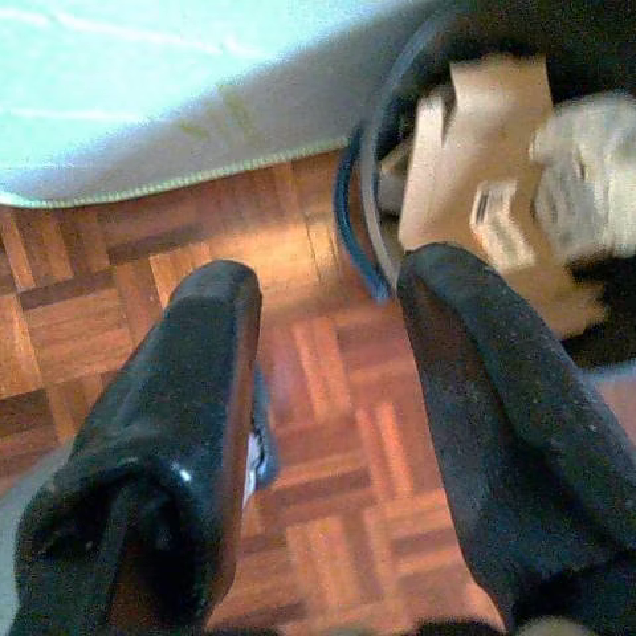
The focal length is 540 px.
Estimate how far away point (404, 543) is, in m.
0.706
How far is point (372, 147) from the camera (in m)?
0.378
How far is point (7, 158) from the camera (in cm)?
46.3
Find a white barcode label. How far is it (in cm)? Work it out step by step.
Pixel: (494, 228)
Endpoints: (488, 182), (509, 269)
Size in pixels = sqrt((509 - 488)**2 + (269 - 182)**2) = 89 px
Real size ~ 9.0 cm
Depth = focal length * real size / size in pixels = 540 * 9.0 / 89 = 54.6 cm
